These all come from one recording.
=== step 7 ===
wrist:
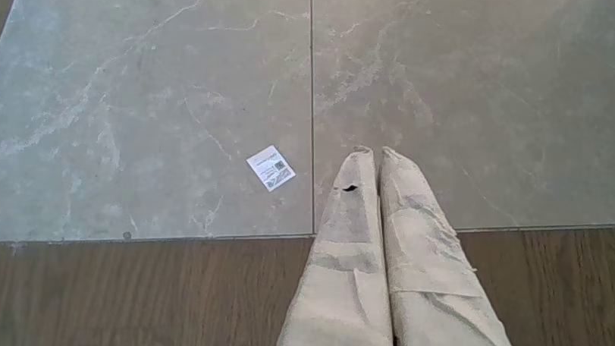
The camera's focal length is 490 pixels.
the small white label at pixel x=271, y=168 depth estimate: 80.5 cm.
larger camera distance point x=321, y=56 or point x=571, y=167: Point x=321, y=56.
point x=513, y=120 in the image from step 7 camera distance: 83.1 cm.
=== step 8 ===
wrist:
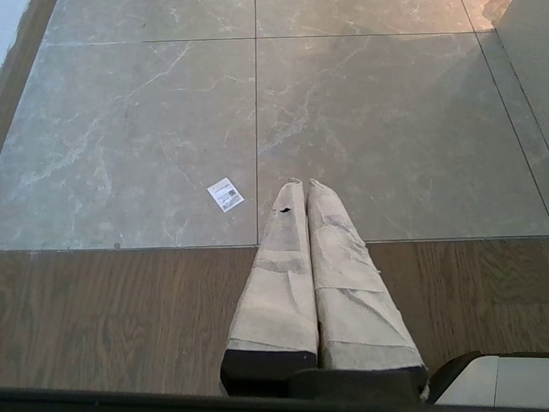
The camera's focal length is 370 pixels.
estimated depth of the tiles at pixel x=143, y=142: 86.4 cm.
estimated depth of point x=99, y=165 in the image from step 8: 83.0 cm.
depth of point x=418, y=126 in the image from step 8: 89.2 cm.
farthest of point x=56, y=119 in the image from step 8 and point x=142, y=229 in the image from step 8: Point x=56, y=119 in the image from step 8.
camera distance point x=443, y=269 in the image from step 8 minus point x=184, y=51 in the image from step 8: -28.2 cm.
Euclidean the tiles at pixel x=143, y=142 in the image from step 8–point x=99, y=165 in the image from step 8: 11.0 cm.
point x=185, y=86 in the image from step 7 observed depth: 89.4 cm.
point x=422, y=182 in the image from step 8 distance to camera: 81.9 cm.
